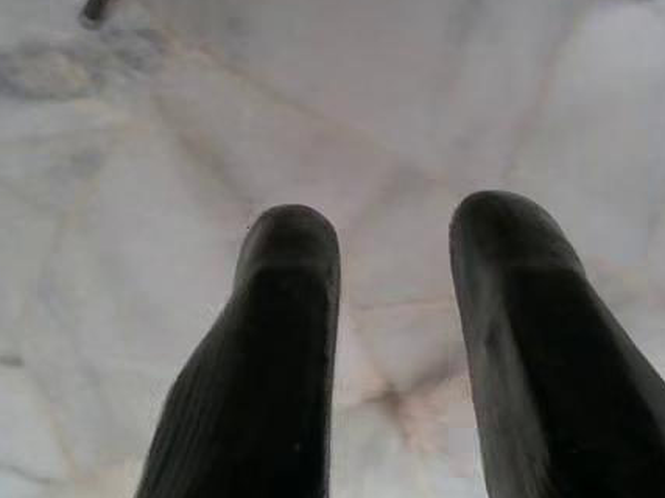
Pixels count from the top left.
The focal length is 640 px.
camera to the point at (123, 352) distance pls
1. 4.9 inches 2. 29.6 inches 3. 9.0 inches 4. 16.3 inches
2. 29.6 inches

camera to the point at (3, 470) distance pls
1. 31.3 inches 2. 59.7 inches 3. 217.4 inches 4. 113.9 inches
1. 31.3 inches

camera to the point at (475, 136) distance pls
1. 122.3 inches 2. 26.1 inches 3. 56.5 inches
2. 26.1 inches

